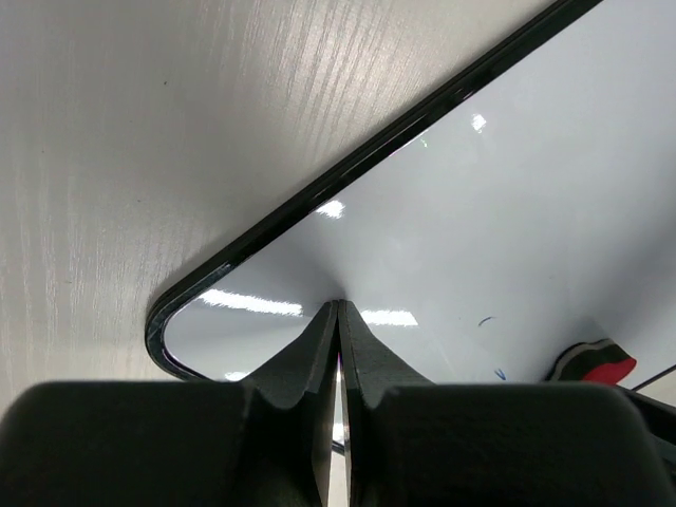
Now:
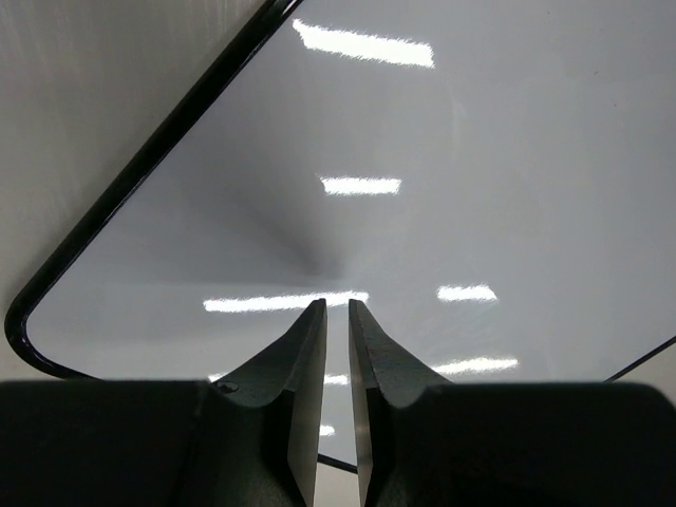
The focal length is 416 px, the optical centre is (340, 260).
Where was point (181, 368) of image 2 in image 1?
hidden
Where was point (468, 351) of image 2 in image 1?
hidden
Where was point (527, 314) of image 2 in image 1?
hidden
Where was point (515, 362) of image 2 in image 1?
hidden
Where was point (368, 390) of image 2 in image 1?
on the gripper
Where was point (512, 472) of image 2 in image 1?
on the gripper
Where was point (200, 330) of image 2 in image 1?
hidden
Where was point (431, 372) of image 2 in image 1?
on the gripper
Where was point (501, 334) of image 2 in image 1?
hidden
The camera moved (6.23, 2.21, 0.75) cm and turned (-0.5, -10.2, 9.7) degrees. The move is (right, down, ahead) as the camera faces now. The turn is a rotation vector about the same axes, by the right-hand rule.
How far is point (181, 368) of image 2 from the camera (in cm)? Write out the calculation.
Same point in image 1: hidden, so can't triangulate
Estimated depth ≈ 18.0 cm
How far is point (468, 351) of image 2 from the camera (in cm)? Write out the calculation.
Same point in image 1: hidden, so can't triangulate
Estimated depth ≈ 22.0 cm
